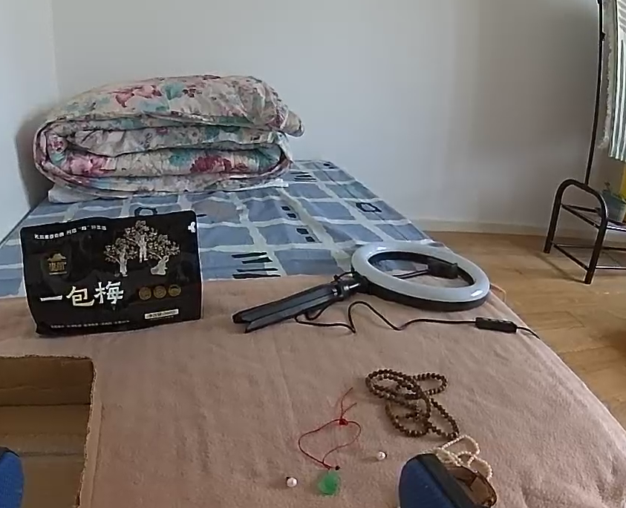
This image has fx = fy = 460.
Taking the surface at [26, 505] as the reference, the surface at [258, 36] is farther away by 129 cm.
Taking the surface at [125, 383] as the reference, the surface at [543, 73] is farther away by 144 cm.
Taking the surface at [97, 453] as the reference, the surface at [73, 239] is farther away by 16 cm.
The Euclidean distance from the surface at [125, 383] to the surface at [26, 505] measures 20 cm.
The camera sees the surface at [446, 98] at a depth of 186 cm.
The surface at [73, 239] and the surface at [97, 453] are 29 cm apart.
